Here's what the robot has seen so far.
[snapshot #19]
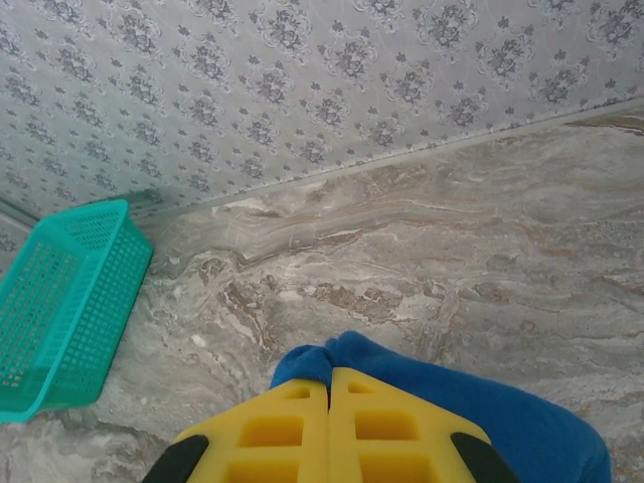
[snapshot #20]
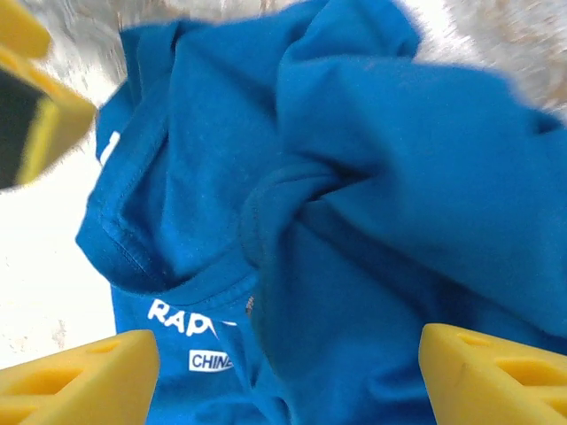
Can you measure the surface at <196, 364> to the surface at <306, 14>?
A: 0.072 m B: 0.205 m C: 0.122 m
B
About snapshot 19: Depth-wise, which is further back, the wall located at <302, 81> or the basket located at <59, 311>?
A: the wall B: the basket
B
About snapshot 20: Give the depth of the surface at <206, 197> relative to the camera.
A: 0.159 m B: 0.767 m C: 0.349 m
A
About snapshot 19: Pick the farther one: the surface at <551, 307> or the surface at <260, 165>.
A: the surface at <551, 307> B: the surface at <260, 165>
B
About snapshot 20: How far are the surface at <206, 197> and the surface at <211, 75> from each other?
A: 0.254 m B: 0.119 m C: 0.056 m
C
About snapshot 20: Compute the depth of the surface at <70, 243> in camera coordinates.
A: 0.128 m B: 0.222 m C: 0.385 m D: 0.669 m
B
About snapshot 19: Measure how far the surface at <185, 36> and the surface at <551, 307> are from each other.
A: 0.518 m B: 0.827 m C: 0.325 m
A
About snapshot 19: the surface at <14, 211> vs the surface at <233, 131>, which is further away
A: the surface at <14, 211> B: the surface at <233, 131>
A
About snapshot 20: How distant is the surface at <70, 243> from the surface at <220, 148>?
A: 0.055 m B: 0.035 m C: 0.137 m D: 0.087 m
C
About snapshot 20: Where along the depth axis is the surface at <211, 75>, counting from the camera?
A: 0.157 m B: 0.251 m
A
